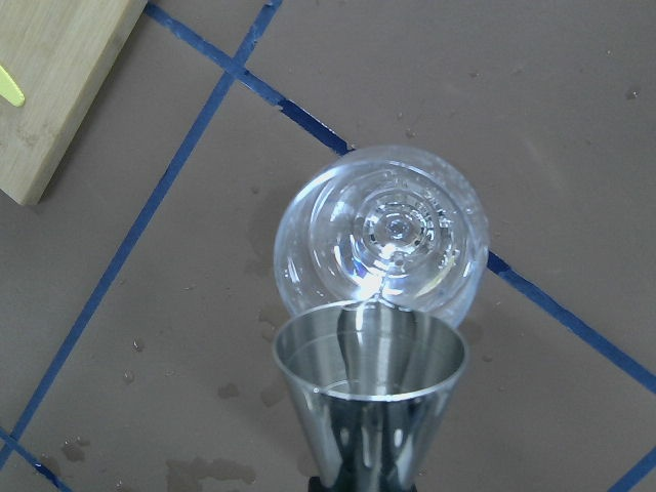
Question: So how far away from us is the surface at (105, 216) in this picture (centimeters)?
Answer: Looking through the camera, the surface at (105, 216) is about 38.7 centimeters away.

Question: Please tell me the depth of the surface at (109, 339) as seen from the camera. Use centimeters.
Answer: In this image, the depth of the surface at (109, 339) is roughly 40.4 centimeters.

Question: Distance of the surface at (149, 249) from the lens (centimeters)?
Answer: The surface at (149, 249) appears at a camera distance of 38.3 centimeters.

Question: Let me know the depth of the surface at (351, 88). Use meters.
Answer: The depth of the surface at (351, 88) is 0.330 meters.

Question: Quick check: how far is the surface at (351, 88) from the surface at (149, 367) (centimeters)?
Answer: The straight-line distance between the surface at (351, 88) and the surface at (149, 367) is 27.7 centimeters.

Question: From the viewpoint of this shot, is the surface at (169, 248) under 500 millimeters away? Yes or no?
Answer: yes

